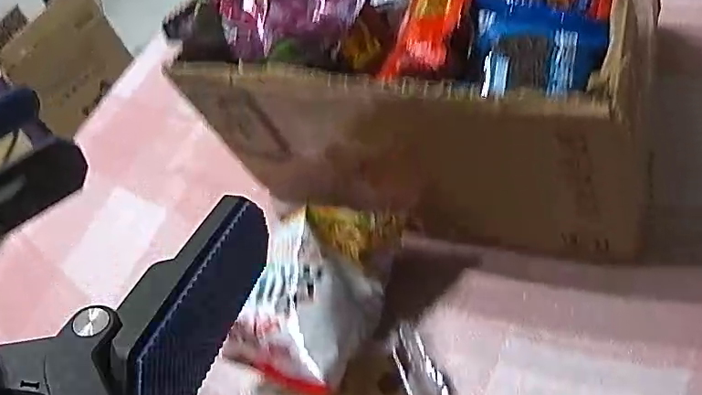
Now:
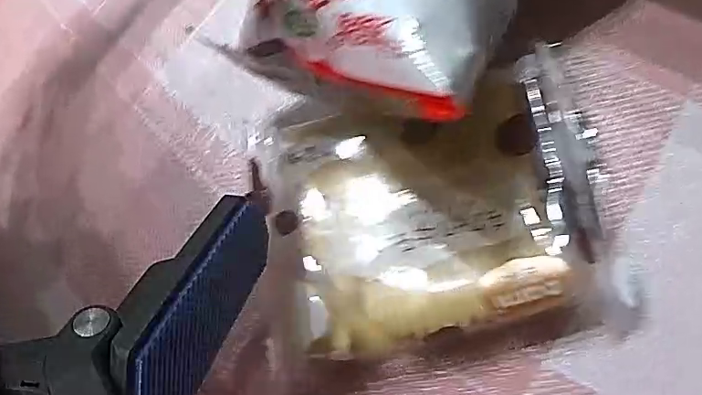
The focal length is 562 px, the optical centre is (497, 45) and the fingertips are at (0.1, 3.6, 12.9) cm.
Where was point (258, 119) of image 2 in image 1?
[245, 388]
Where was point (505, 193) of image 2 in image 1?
out of view
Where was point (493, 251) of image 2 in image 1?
out of view
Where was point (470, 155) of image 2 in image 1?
out of view
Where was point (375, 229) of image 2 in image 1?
out of view
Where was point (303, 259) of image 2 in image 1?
out of view
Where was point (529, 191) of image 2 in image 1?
out of view
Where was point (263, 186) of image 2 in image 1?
out of view
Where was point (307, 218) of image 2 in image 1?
out of view
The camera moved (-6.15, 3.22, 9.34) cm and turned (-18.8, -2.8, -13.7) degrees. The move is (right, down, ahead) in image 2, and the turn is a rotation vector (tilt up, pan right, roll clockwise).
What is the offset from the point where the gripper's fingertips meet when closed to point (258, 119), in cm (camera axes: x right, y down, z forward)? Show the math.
Match in image 1: (245, 388)
Lens distortion: too large to triangulate
Estimated depth: about 16.7 cm
Right of the camera: about -7.6 cm
Down from the camera: about 2.3 cm
From the fingertips = (right, down, depth) - fingertips = (-7.6, 2.3, 16.7) - (0.1, 3.6, 12.9) = (-7.7, -1.3, 3.8) cm
Would closing now pinch that exact spot? no
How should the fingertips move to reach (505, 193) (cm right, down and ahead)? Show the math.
Match in image 1: out of view, so can't triangulate
Estimated depth: about 13.0 cm
Right of the camera = (x - centre x) * depth / focal length = (505 - 497) * 13.0 / 562 = 0.2 cm
Down from the camera = (y - centre y) * depth / focal length = (193 - 45) * 13.0 / 562 = 3.4 cm
From the fingertips = (right, down, depth) - fingertips = (0.2, 3.4, 13.0) - (0.1, 3.6, 12.9) = (0.1, -0.2, 0.1) cm
Would closing now pinch that exact spot? yes
